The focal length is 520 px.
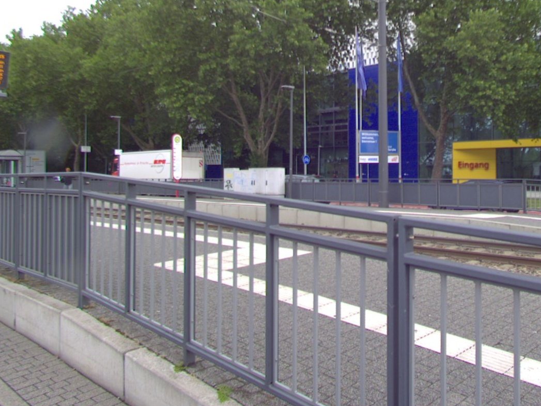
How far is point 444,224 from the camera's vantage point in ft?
39.9

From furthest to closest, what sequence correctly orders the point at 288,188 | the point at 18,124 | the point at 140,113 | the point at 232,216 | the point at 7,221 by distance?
1. the point at 18,124
2. the point at 140,113
3. the point at 288,188
4. the point at 232,216
5. the point at 7,221

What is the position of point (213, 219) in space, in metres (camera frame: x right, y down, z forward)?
(-2.03, 0.57, 19.68)

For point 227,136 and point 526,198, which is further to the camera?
point 227,136

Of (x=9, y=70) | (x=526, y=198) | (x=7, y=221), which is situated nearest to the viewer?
(x=7, y=221)

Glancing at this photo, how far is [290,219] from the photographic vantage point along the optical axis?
16.4 meters

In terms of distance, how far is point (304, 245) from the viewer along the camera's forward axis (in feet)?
39.3

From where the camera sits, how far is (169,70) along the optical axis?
37.0 metres

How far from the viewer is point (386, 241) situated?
12.1 metres

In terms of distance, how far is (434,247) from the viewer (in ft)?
35.9

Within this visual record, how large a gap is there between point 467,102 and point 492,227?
25.8 metres

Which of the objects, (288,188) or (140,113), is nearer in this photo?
(288,188)

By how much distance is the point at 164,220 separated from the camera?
20.4 m

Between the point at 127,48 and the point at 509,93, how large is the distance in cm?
3112

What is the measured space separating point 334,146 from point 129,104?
1030 inches

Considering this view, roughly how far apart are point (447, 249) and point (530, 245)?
5.86 feet

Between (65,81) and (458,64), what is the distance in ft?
112

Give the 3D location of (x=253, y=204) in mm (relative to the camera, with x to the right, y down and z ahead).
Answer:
(-601, 57, 20832)

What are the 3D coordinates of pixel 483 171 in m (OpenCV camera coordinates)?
(23.01, -3.11, 52.95)

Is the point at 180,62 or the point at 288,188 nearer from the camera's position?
the point at 288,188

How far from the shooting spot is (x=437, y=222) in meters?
12.3

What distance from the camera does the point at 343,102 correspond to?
41403 mm

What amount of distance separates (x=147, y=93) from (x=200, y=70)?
1639 cm
